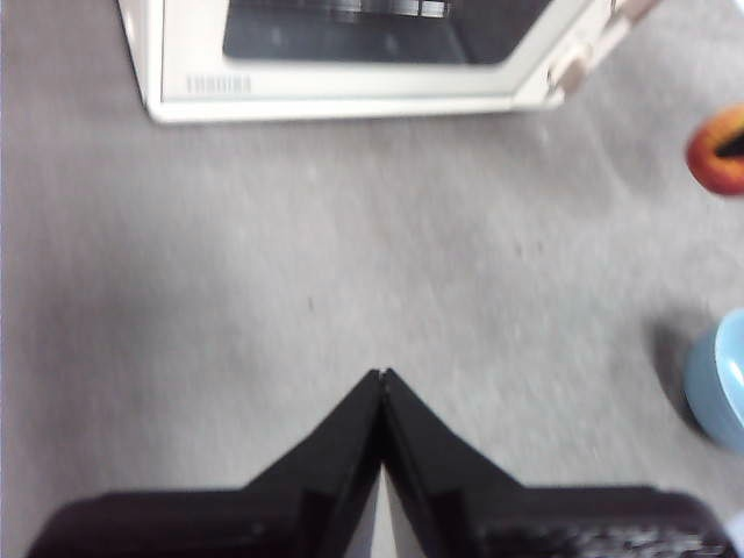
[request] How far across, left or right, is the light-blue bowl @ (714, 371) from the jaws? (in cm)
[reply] To line the gripper up with the light-blue bowl @ (714, 371), it needs to move 25.1 centimeters right.
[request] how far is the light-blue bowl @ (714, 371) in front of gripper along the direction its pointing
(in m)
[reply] Projected onto the approach axis, the distance from the fingertips to the light-blue bowl @ (714, 371) comes to 0.246 meters.
